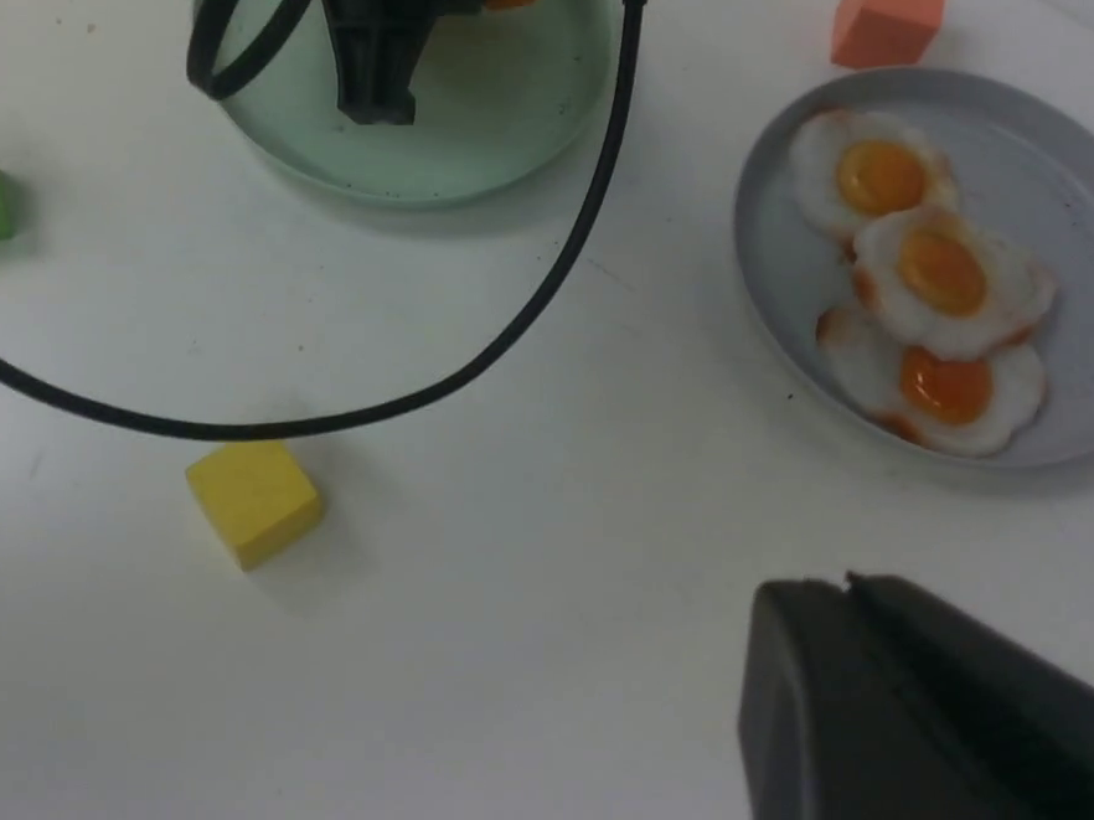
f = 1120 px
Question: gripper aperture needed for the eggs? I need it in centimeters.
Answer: It's about 8.0 centimetres across.

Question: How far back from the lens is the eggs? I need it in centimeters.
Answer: 45.7 centimetres, roughly.

